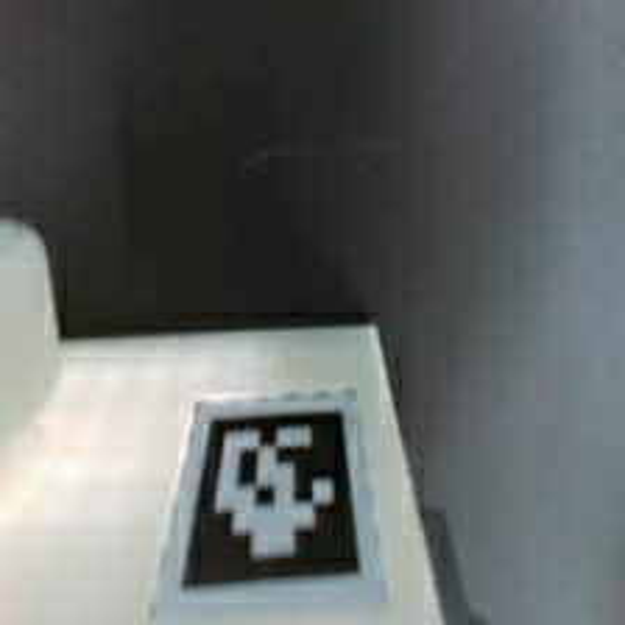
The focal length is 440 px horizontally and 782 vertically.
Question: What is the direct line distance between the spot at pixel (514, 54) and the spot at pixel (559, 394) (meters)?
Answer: 0.041 m

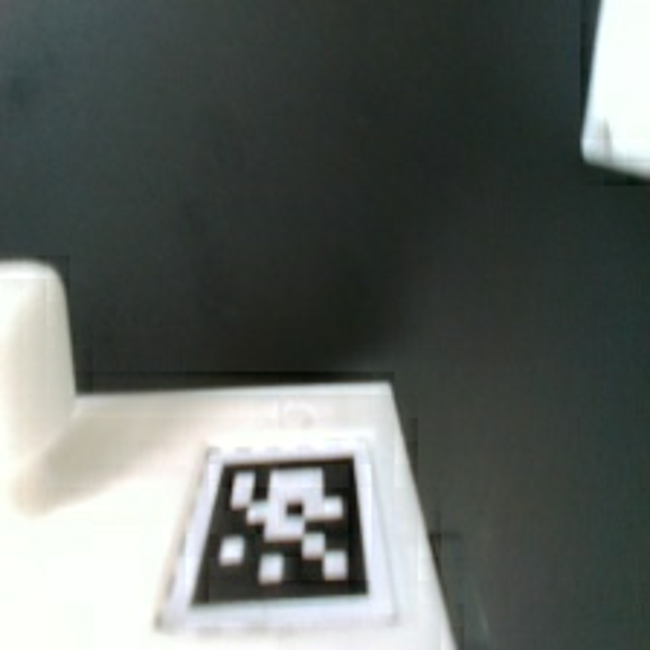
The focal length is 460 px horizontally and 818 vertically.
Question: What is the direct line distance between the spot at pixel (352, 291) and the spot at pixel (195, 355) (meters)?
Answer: 0.037 m

